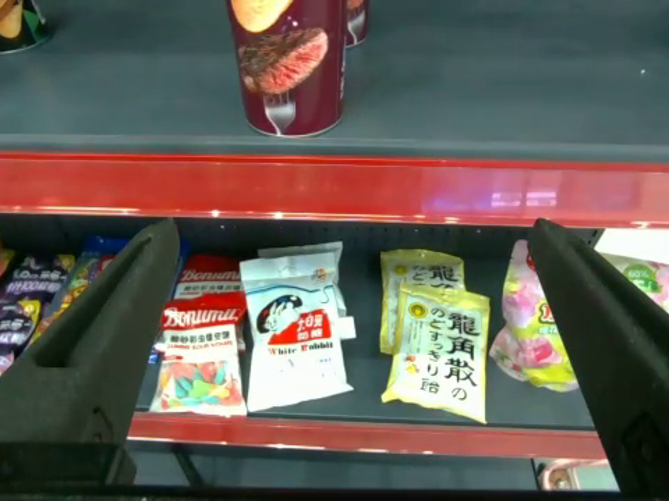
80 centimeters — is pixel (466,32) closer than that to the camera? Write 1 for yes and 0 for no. 1
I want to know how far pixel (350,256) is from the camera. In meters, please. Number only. 0.763
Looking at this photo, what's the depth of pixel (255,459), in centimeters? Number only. 91.5
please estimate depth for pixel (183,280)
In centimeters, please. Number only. 70.1
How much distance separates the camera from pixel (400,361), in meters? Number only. 0.611
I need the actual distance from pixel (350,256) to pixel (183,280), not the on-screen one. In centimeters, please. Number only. 27.2
